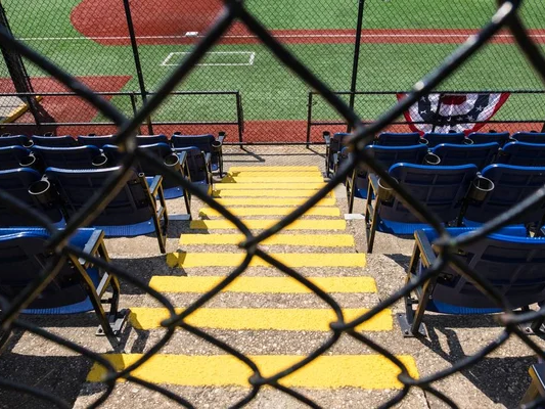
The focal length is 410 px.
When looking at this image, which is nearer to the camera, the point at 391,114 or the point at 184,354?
the point at 391,114

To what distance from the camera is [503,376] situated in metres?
2.87

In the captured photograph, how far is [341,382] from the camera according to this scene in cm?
270

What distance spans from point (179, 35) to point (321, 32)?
609 centimetres

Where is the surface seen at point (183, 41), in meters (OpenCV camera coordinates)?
(-3.66, -6.71, 17.10)

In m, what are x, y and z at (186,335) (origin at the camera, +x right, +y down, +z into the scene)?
(-0.65, 0.99, 3.13)

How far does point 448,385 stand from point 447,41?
17.1m

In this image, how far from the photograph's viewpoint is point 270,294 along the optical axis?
143 inches

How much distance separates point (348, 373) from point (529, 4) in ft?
78.8

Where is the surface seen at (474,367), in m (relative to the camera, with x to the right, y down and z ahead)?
(1.43, 1.15, 2.92)

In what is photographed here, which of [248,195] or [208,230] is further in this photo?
[248,195]

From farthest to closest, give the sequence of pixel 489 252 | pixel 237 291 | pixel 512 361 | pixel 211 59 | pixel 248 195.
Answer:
1. pixel 211 59
2. pixel 248 195
3. pixel 237 291
4. pixel 512 361
5. pixel 489 252

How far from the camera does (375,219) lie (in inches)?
165

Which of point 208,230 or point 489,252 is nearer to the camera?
point 489,252

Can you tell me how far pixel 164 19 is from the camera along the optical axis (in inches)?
759

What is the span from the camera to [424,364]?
2983mm

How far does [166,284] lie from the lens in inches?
150

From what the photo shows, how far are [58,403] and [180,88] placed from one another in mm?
12854

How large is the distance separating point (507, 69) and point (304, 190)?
443 inches

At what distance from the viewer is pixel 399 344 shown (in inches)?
123

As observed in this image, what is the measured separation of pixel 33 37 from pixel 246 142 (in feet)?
44.5

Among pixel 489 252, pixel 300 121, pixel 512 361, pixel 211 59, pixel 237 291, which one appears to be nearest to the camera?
pixel 489 252

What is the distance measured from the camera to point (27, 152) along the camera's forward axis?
4956mm
